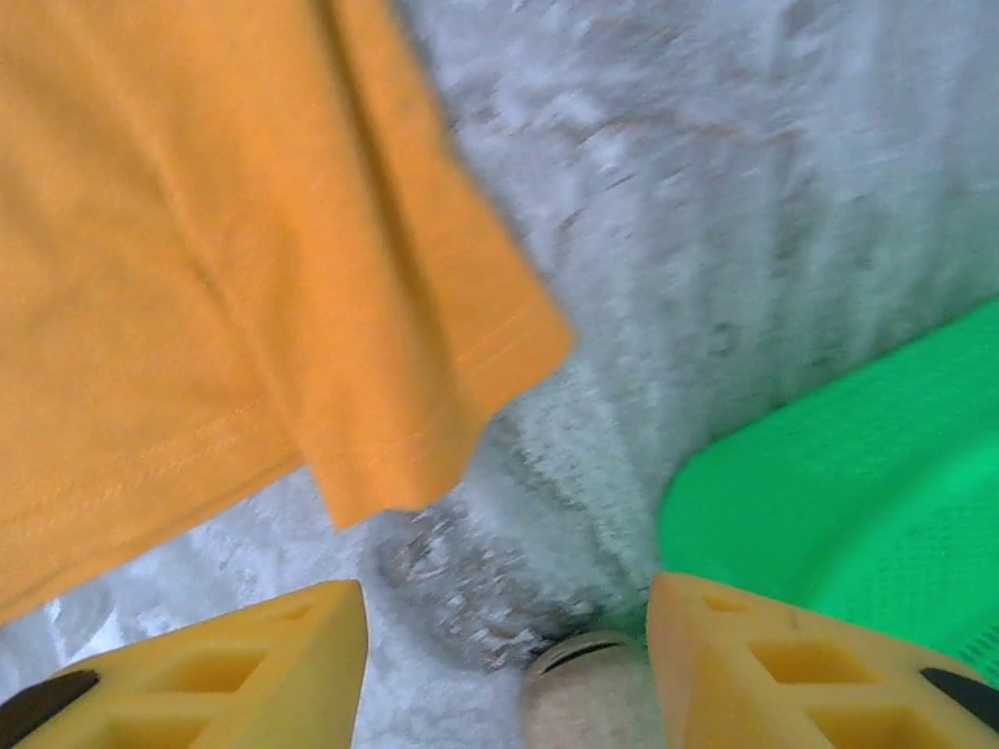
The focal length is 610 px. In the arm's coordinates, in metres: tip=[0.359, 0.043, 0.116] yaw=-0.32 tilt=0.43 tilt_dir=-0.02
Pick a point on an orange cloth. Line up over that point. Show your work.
Orange cloth: at (261, 276)
Spot straight below the gripper: (377, 416)
Offset right in the picture ≈ -0.024 m
Offset up in the picture ≈ 0.038 m
Picture right, in the arm's axes = (cos(yaw), sin(yaw)) = (cos(-0.32), sin(-0.32)) = (0.949, -0.315)
Picture up, in the arm's axes = (-sin(yaw), cos(yaw)) = (0.315, 0.949)
Move = offset right × picture right + offset up × picture up = -0.024 × (0.949, -0.315) + 0.038 × (0.315, 0.949) = (-0.011, 0.044) m
New position = tip + move = (0.359, 0.043) + (-0.011, 0.044) = (0.348, 0.087) m
Distance to move = √((-0.011)² + 0.044²) = 0.045 m
Lined up before moving (within 0.02 m)? 0.045 ≥ 0.02, so no
